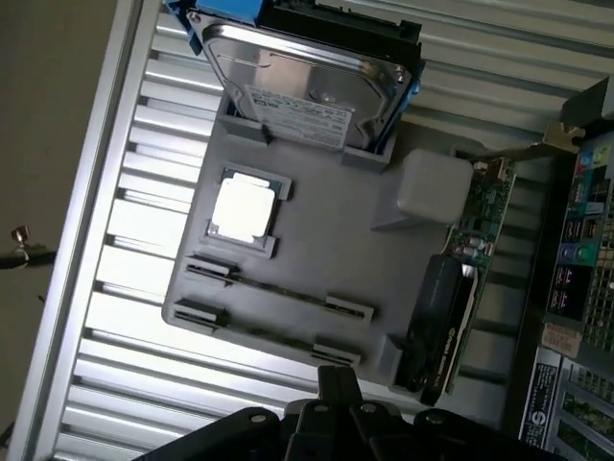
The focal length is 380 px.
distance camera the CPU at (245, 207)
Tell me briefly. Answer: Roughly 29.0 centimeters.
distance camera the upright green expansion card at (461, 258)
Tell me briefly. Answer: Roughly 24.1 centimeters.
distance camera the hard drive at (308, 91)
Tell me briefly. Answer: Roughly 19.4 centimeters.
